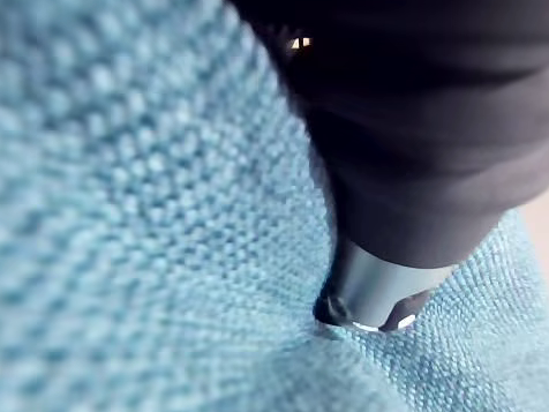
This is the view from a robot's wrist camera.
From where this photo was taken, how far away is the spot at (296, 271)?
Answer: About 7.6 centimeters.
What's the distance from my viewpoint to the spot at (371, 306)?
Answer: The camera is 8.4 centimeters from the spot at (371, 306).
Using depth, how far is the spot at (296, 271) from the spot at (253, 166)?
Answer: 2.7 centimeters or so.
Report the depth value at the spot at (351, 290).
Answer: Roughly 8.3 centimeters.
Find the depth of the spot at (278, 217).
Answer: Estimated at 6.8 centimeters.
